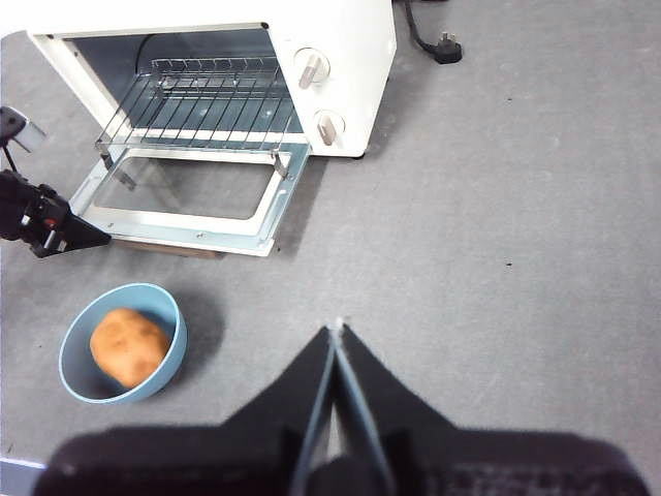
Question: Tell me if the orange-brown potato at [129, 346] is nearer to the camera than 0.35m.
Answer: no

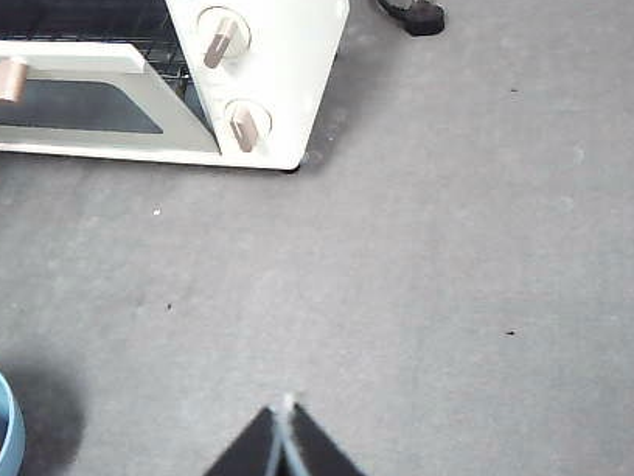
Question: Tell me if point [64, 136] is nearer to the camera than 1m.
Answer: yes

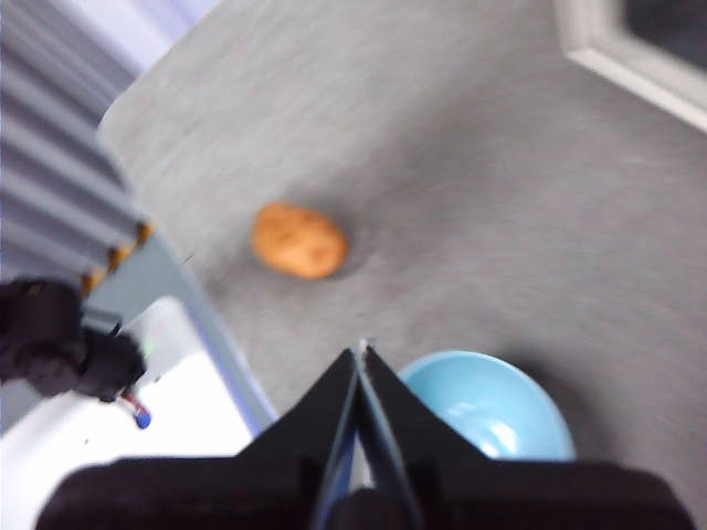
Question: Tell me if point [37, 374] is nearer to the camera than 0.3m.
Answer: no

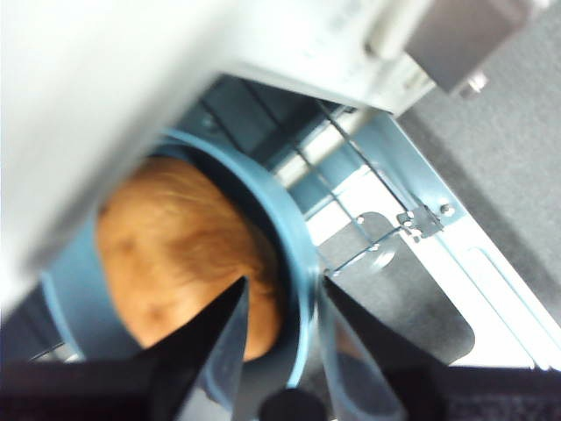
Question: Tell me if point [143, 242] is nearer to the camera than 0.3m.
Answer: yes

